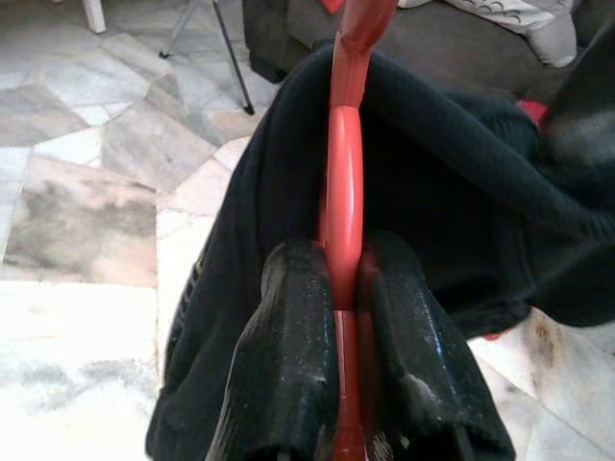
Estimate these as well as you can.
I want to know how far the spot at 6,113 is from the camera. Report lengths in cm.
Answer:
108 centimetres
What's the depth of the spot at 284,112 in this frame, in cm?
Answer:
11 centimetres
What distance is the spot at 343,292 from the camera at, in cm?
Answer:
8 centimetres
